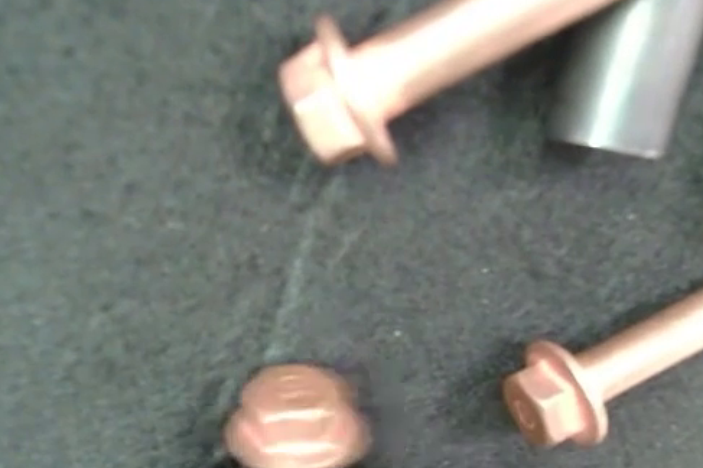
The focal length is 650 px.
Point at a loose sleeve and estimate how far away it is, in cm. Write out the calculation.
Pixel: (631, 62)
Endpoints: (572, 45), (687, 83)
Size in the image = sqrt((687 - 572)**2 + (83 - 45)**2) = 121 px
Actual size ~ 1.8 cm
Distance from the camera = focal length * actual size / size in the image = 650 * 1.8 / 121 = 9.7 cm
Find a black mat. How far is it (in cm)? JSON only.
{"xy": [46, 250], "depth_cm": 9.7}
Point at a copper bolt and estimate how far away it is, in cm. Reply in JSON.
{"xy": [296, 422], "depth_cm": 10.4}
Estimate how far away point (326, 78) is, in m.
0.087
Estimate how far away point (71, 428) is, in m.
0.111
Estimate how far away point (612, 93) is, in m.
0.096
